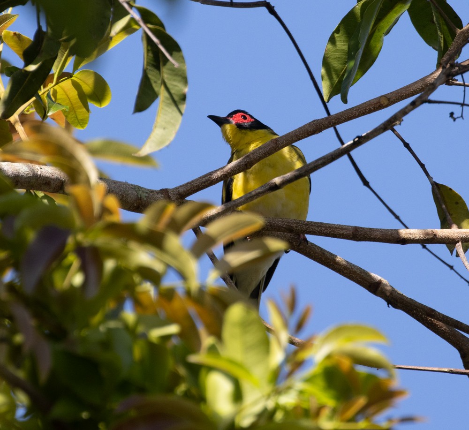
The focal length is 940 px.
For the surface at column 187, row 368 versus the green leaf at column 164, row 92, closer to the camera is the surface at column 187, row 368.
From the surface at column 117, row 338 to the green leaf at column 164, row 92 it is 272 mm.
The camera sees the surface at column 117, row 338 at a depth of 680 mm.
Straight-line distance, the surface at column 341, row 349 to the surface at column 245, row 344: 70 mm.
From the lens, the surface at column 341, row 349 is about 685 mm away.
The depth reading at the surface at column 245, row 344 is 679 mm.
